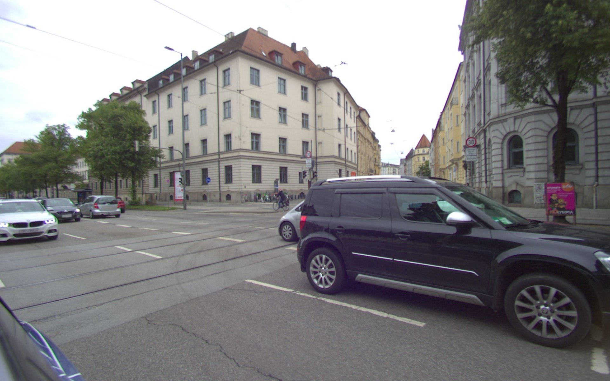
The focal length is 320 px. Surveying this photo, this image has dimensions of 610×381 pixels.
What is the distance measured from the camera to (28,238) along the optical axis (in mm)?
11060

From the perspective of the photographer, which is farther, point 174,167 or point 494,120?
point 174,167

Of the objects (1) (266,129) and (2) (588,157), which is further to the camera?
(1) (266,129)

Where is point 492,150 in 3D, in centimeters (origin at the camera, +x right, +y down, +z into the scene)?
(1417, -274, 2333)

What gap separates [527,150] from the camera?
20.5 meters

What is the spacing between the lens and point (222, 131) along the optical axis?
41.4m

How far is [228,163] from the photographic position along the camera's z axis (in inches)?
1597

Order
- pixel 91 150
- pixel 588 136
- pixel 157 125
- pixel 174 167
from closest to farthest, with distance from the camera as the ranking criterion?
1. pixel 588 136
2. pixel 91 150
3. pixel 174 167
4. pixel 157 125

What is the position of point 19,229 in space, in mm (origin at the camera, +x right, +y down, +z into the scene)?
(-9547, 1326, 10766)

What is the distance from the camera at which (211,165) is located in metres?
43.2

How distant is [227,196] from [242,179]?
342 cm

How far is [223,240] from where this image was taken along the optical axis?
1061 cm

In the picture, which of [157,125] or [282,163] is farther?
[157,125]

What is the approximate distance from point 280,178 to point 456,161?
25638mm

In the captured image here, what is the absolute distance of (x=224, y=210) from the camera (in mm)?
31854

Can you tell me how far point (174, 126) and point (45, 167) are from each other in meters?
31.2

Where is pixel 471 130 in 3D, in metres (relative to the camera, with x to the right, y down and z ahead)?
(19.36, -6.55, 35.95)

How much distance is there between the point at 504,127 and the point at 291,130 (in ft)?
95.8

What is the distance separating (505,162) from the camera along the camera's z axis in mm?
22254

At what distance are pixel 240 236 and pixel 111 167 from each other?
3061cm

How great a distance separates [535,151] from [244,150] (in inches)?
1163

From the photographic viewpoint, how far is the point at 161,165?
5253 cm

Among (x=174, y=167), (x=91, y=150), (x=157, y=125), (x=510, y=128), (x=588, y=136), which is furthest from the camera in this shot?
(x=157, y=125)
